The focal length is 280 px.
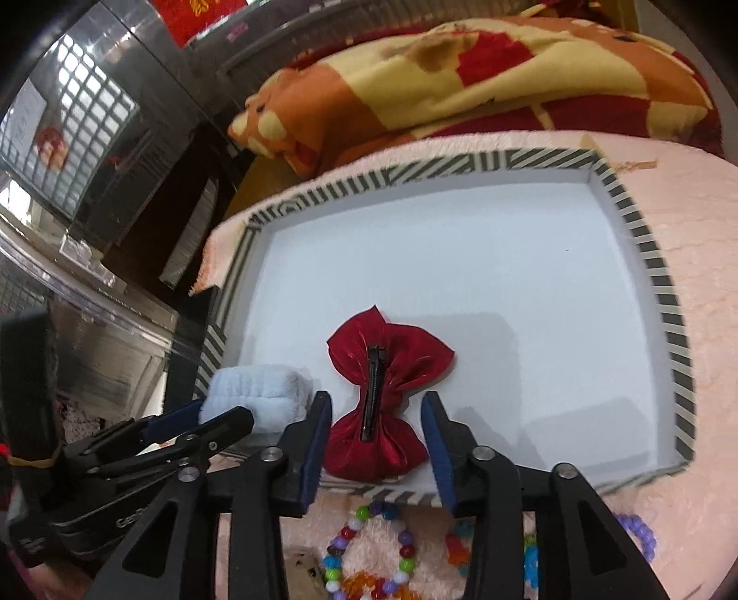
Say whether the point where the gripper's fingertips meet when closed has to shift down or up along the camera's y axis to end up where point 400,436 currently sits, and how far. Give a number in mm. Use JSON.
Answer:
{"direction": "down", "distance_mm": 24}

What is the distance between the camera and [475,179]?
0.196 metres

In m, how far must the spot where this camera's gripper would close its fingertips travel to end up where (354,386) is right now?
0.051

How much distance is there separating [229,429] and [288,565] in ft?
0.377

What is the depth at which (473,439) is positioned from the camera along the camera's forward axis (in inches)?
3.33

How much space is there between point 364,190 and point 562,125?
21.3 cm

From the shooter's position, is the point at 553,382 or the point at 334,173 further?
the point at 334,173

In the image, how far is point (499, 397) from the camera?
144 millimetres

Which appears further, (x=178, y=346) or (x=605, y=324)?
(x=178, y=346)

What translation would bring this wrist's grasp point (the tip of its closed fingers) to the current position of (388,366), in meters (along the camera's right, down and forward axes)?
(0.009, -0.014, 0.032)

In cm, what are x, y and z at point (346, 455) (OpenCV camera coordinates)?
(-1.4, 7.1, 14.5)

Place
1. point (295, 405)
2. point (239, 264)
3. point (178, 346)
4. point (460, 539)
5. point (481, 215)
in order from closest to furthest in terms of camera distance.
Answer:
point (460, 539), point (295, 405), point (481, 215), point (239, 264), point (178, 346)

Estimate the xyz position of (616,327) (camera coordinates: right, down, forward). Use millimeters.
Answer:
(149, 1, 126)

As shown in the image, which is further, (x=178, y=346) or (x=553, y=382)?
(x=178, y=346)

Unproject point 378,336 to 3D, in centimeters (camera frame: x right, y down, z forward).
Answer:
(0.4, 0.6, 17.1)

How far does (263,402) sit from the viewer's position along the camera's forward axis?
16.5 centimetres

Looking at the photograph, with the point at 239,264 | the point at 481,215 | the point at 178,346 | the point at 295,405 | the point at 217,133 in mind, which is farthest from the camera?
the point at 217,133

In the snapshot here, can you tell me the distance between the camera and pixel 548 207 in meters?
0.173

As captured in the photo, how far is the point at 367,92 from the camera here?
0.603 feet

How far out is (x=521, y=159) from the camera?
168 mm

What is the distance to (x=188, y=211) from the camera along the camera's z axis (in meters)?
0.394

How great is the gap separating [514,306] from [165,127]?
0.745m

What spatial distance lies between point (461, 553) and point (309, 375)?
0.501ft

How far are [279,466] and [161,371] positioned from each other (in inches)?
89.08

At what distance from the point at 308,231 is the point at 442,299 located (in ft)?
0.495

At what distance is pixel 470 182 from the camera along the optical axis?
0.200 m

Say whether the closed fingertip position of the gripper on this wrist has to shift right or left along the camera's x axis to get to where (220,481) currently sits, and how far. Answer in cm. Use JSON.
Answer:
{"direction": "left", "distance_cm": 4.6}
